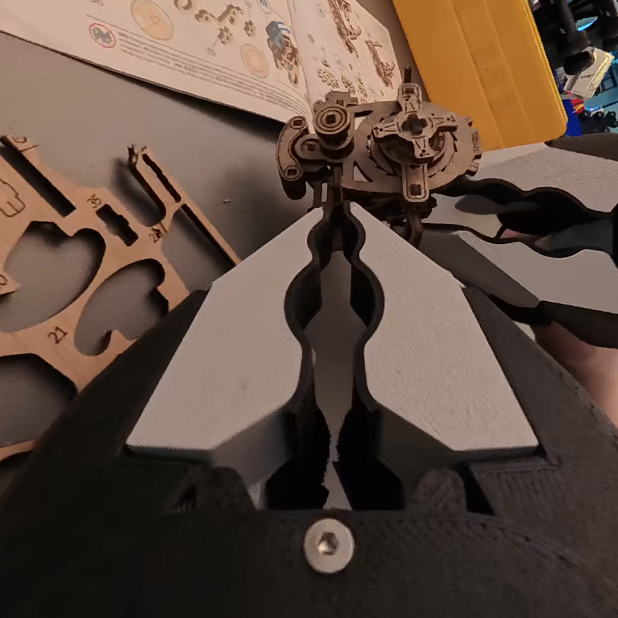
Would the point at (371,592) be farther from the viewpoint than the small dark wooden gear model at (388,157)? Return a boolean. False
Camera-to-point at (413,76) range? About 368 mm
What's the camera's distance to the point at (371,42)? About 297 mm
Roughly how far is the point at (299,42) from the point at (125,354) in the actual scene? About 203 mm
